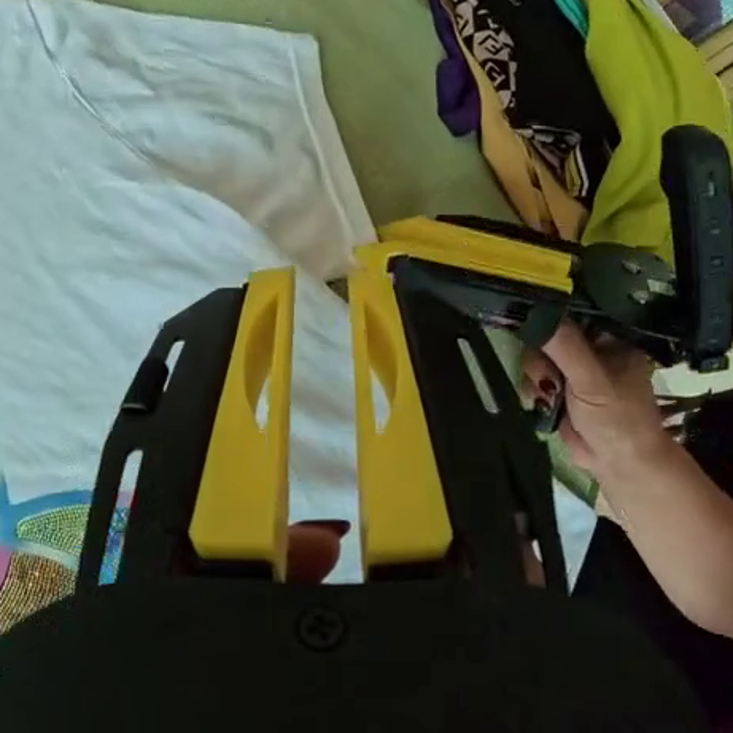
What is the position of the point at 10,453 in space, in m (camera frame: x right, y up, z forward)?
(-0.162, -0.047, 0.166)

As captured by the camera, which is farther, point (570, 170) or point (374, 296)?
point (570, 170)

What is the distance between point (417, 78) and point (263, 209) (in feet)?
0.88

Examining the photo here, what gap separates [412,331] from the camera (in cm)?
10.0

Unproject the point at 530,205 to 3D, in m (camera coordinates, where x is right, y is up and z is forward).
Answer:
(0.171, 0.158, 0.423)

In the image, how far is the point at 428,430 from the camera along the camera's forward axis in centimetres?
8.3

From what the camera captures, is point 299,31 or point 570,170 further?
point 570,170

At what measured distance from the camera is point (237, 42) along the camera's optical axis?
0.901 feet

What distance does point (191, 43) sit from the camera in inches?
9.93

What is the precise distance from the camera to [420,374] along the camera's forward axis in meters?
0.09

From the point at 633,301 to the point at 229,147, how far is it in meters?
0.25

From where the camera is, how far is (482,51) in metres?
0.40

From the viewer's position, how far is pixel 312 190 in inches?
11.55

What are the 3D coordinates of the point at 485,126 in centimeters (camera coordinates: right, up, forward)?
(12.7, 23.8, 40.4)

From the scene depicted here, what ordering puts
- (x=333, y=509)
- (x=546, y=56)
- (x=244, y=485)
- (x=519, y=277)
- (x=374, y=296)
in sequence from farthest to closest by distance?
(x=546, y=56), (x=333, y=509), (x=519, y=277), (x=374, y=296), (x=244, y=485)

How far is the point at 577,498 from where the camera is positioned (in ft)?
1.26

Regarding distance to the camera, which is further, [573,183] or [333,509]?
[573,183]

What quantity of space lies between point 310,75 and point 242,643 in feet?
1.23

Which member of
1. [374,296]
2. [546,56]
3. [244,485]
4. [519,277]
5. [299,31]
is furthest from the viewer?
[546,56]

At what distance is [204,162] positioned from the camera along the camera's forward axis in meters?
0.24

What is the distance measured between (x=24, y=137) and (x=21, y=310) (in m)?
0.10

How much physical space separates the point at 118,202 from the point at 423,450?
221 millimetres

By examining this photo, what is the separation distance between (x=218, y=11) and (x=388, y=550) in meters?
0.39
